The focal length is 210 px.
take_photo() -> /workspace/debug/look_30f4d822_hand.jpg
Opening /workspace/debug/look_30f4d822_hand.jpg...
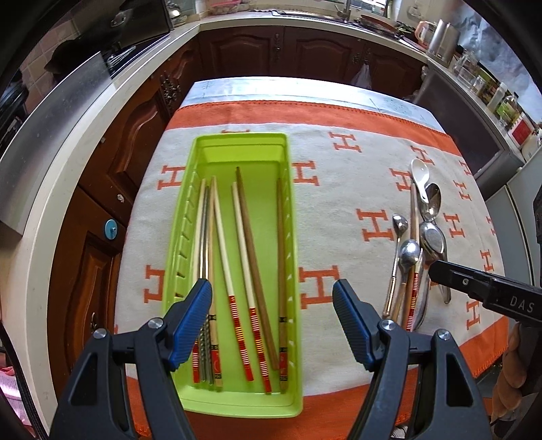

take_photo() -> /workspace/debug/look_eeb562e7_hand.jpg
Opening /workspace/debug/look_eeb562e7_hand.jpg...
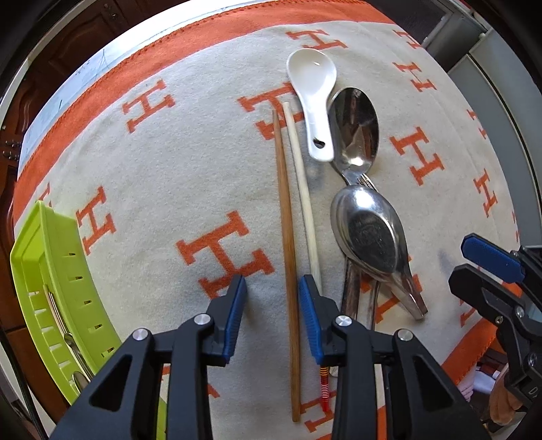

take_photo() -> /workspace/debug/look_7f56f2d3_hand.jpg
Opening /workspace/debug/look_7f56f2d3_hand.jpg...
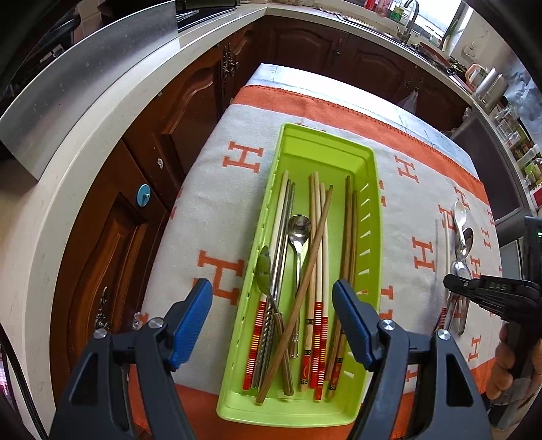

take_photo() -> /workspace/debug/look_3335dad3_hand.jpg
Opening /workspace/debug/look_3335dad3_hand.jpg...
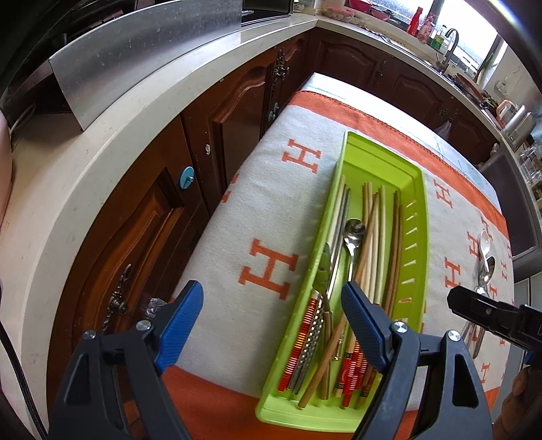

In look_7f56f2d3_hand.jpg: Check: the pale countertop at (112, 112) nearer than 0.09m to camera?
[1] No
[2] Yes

[1] No

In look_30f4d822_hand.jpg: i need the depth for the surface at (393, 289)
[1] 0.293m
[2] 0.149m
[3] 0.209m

[3] 0.209m

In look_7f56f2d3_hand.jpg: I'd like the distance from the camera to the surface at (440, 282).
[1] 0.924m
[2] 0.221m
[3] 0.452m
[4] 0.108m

[2] 0.221m

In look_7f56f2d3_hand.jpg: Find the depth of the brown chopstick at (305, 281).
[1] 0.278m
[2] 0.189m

[2] 0.189m

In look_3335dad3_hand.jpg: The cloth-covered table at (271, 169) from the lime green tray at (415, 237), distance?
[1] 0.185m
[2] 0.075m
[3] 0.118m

[1] 0.185m

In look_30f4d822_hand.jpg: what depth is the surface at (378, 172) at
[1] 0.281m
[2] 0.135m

[1] 0.281m

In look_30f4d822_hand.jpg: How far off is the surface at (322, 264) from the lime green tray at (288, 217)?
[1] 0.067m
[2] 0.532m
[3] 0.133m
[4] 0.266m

[1] 0.067m

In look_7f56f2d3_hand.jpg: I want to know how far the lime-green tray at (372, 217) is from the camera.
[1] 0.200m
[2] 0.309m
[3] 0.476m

[1] 0.200m

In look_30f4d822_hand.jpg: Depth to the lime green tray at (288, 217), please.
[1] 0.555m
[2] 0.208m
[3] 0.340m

[2] 0.208m

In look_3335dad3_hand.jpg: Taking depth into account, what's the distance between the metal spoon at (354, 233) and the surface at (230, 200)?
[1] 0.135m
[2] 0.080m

[1] 0.135m

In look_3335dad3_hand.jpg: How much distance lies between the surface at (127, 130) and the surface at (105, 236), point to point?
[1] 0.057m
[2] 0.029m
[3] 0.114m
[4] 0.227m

[3] 0.114m

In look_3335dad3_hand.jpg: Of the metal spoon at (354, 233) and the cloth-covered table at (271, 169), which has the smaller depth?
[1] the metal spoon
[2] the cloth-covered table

[1] the metal spoon

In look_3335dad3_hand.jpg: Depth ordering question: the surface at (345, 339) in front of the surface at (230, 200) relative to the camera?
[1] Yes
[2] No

[1] Yes

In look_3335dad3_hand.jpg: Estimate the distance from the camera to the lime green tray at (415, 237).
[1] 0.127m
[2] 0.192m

[2] 0.192m

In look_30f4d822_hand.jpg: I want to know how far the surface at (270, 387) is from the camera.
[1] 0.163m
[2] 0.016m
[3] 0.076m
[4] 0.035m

[1] 0.163m

